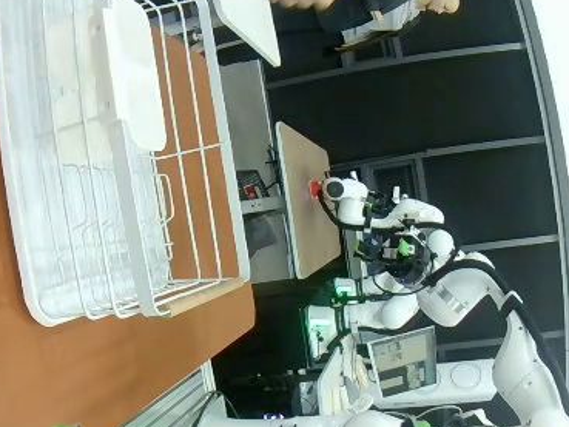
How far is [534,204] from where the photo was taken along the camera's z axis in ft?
15.49

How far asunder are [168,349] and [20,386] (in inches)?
13.01

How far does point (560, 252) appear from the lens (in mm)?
4646

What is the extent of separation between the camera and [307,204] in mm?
2361

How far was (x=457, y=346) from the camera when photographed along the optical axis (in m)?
4.95

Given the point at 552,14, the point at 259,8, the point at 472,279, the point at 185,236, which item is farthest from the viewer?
the point at 552,14

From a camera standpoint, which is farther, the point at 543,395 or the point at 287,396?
the point at 287,396

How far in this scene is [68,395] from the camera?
536 mm

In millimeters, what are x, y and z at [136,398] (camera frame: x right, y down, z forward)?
(-188, 234, 666)

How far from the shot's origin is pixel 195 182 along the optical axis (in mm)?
995

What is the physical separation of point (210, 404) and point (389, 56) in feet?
14.81

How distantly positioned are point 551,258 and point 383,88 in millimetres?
2170

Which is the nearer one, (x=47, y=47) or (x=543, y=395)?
(x=47, y=47)

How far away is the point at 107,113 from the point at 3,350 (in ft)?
0.78

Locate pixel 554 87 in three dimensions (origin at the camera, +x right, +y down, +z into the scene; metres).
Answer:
(2.328, -1.136, 4.382)

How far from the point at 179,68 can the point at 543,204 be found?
176.08 inches

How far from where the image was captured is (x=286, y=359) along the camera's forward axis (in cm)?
216.3

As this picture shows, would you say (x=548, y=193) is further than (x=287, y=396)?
Yes

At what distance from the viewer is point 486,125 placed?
483.3 cm

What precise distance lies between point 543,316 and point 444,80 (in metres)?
2.32

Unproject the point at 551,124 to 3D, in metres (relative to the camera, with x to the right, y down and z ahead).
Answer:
(2.348, -0.834, 4.524)

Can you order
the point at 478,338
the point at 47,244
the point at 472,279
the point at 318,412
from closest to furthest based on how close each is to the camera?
the point at 47,244 → the point at 472,279 → the point at 318,412 → the point at 478,338

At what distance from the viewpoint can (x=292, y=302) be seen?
6.948 ft
